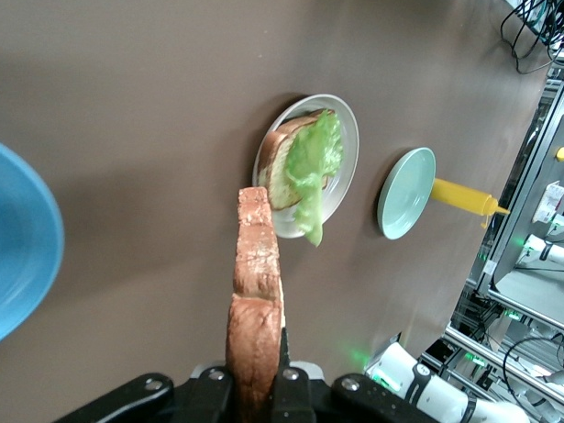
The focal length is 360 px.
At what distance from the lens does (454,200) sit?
2.511ft

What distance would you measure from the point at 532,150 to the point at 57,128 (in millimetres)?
2103

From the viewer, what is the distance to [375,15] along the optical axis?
1.592 feet

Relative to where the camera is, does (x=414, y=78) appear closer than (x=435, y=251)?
Yes

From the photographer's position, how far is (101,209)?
1.067 ft

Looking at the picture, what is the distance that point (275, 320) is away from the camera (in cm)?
12.0

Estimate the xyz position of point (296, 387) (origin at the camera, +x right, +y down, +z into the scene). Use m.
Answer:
(0.005, 0.054, 0.109)

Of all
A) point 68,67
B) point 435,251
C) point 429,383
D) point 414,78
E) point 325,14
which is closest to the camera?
point 68,67

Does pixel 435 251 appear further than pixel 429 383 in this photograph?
Yes

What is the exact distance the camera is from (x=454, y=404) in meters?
0.917

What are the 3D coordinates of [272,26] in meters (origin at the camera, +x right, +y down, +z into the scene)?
(-0.010, -0.198, 0.379)

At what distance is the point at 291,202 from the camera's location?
0.448 metres

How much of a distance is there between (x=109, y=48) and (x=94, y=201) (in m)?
0.130

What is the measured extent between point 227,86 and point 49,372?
33.7 centimetres

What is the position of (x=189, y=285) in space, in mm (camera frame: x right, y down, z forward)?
(-113, 91, 435)

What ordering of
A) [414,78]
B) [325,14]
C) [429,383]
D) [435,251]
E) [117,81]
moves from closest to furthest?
[117,81]
[325,14]
[414,78]
[429,383]
[435,251]

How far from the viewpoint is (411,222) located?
78.4 cm

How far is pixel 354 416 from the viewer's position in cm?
10.1

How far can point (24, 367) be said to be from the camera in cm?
33.0

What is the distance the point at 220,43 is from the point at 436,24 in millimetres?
441

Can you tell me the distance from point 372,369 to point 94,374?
0.843 meters

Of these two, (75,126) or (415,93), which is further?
(415,93)

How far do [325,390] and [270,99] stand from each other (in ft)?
1.165
